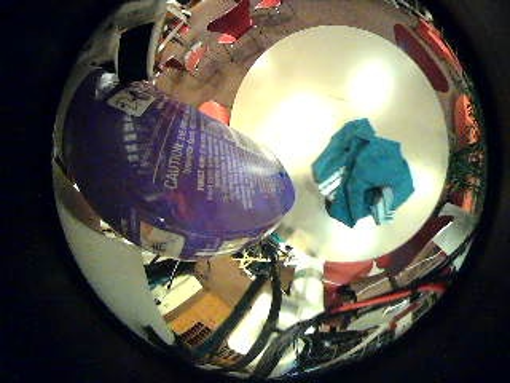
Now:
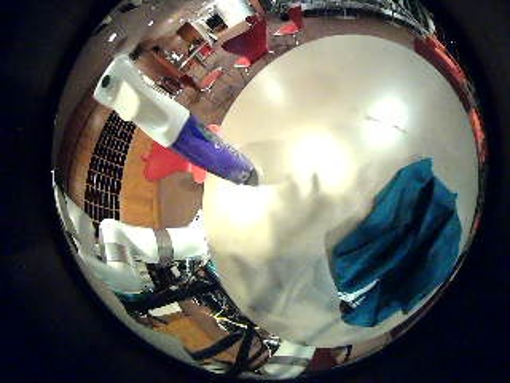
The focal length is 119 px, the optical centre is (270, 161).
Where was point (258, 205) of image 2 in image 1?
[270, 147]
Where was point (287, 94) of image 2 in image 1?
[279, 80]
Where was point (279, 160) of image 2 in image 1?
[279, 121]
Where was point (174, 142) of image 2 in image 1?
moved
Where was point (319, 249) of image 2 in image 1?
[305, 165]
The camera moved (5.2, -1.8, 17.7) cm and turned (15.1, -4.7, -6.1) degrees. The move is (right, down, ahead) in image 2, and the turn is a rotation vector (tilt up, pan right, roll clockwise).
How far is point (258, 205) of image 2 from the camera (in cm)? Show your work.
Match in image 1: (270, 147)
Lens distortion: small
Without the rotation = (270, 147) rotated by (-15.1, 4.7, 6.1) degrees = (280, 179)
Parallax in y = 179 − 205 = -26 px
Pixels from centre = 179 − 161 = 18 px
Depth = (focal length × move down − pixels from centre × move ahead) ÷ parallax = (119 × (-1.8) − 18 × 17.7) ÷ (-26) = (-214.2 − 318.6) ÷ (-26) = -532.8 ÷ (-26) = 20.5 cm
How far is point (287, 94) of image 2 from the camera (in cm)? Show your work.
Match in image 1: (279, 80)
Lens distortion: too large to triangulate
Estimated depth ≈ 26.2 cm
